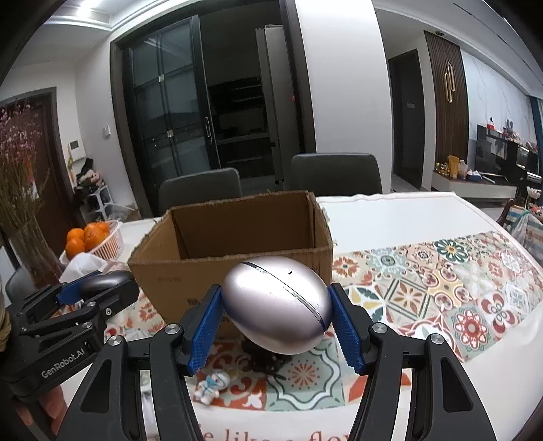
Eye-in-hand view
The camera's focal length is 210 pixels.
Which is at a greater distance from the camera, the shiny silver egg-shaped case at pixel <277, 303> or the spot at pixel <286, 112>?
the spot at pixel <286, 112>
Which is at a greater distance from the camera, the table at pixel <424, 217> or the tile-pattern cloth at pixel <441, 281>?
the table
Which is at a greater distance from the camera, the spot at pixel <198, 234> or the spot at pixel <370, 213>?
the spot at pixel <370, 213>
Which is at a greater distance from the camera, the spot at pixel <258, 385> or the spot at pixel <360, 176>?
the spot at pixel <360, 176>
Determine whether the spot at pixel <250, 148> is located at a distance greater than 240 centimeters from the camera. Answer yes or no.
yes
What is the distance between the camera and the spot at pixel <227, 63>? Roughly is fine.
about 245 centimeters
